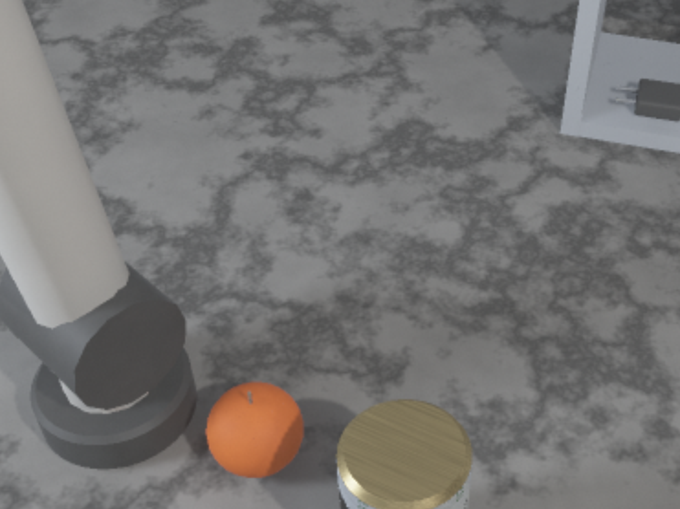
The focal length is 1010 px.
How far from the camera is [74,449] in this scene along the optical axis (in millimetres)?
662

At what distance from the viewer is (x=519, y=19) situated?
105.7 centimetres

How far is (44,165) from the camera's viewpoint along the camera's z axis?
52.4 centimetres

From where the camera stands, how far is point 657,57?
0.971 metres

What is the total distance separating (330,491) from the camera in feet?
2.154

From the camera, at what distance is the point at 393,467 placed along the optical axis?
53.8cm

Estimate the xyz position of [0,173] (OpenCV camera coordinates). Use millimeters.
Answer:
(-165, -40, 515)

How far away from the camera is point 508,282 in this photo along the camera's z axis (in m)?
0.784

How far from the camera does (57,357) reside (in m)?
0.607

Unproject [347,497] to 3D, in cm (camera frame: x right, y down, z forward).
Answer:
(0.4, 13.1, 54.3)

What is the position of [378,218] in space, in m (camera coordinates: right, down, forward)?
(0.033, -0.029, 0.842)

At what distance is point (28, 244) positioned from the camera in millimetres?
554
